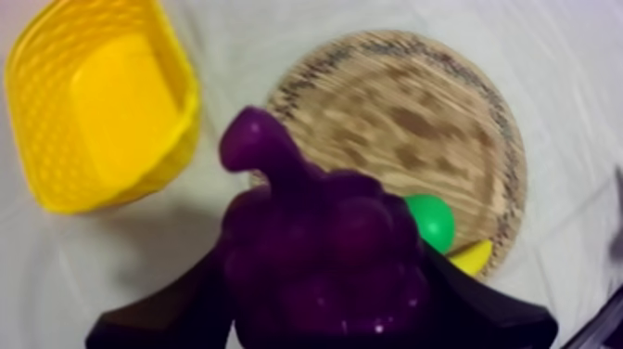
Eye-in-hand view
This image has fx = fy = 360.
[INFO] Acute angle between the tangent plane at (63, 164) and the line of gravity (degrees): 12
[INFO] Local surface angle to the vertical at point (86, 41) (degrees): 9
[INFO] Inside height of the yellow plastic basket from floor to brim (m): 0.109
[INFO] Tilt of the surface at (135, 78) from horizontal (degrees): 1
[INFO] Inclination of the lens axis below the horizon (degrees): 82
